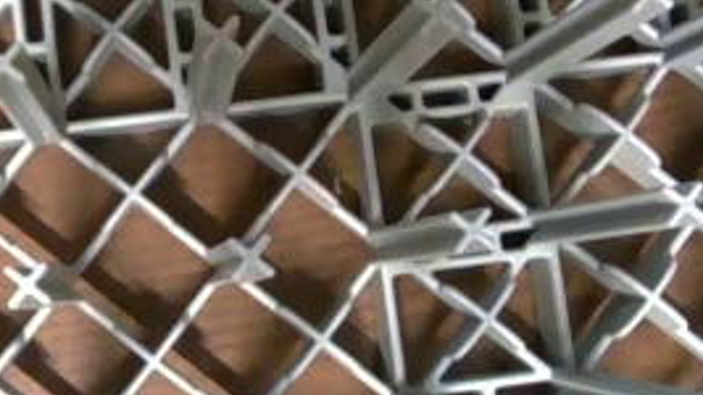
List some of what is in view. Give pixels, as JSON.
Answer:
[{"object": "grey dishwasher rack", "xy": [222, 256]}]

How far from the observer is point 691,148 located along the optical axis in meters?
0.325

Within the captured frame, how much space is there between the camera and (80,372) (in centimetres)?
27.1

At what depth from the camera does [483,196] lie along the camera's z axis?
0.991ft

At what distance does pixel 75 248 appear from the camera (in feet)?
0.900

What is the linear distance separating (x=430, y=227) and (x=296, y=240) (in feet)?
0.219

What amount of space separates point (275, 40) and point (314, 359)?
0.354ft

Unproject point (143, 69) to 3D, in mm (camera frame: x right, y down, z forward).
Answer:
(-69, -43, 281)

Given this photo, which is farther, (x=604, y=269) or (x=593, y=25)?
(x=604, y=269)

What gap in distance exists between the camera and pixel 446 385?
288 mm

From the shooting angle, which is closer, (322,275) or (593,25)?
(593,25)

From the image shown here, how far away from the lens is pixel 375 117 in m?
0.292

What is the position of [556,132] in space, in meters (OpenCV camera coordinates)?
(0.066, -0.021, 0.311)

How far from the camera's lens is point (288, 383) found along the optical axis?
11.05 inches

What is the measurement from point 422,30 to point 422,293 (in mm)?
102

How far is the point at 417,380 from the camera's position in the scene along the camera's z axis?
0.961 ft

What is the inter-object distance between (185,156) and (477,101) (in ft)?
0.322

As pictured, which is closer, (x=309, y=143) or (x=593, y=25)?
(x=593, y=25)
